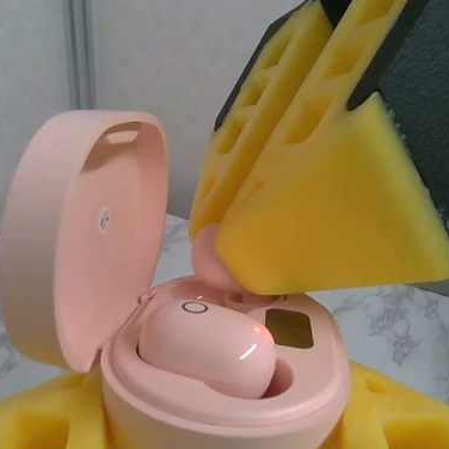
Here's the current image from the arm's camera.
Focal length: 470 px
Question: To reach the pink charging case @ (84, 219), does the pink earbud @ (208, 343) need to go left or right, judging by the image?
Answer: left

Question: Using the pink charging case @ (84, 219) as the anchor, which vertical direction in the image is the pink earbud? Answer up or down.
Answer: down

